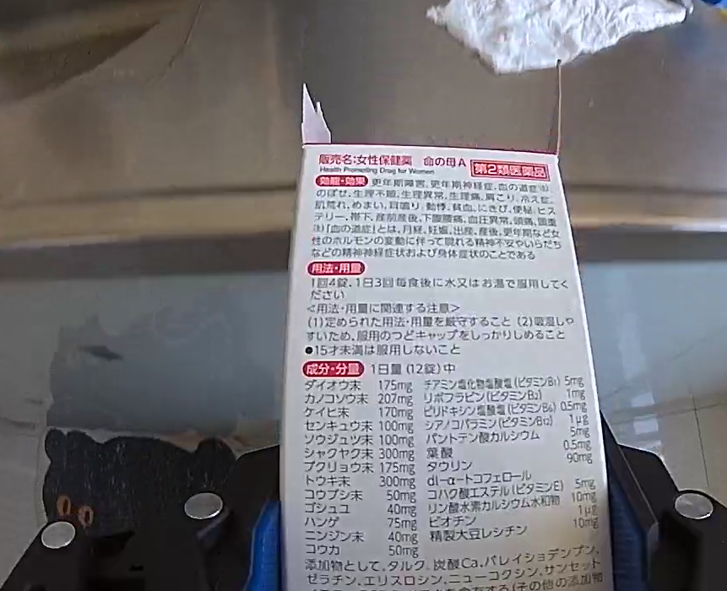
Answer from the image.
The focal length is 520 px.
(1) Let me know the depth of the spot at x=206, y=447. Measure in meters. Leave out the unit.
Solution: 0.956
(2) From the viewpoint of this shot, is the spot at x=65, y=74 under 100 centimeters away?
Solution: Yes
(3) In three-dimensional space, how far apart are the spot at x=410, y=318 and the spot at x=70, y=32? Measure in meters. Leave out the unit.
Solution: 0.750
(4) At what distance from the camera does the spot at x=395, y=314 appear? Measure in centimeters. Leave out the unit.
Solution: 9.5
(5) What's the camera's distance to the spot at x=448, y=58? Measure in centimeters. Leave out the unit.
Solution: 24.6
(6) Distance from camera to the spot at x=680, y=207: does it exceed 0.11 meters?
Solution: Yes
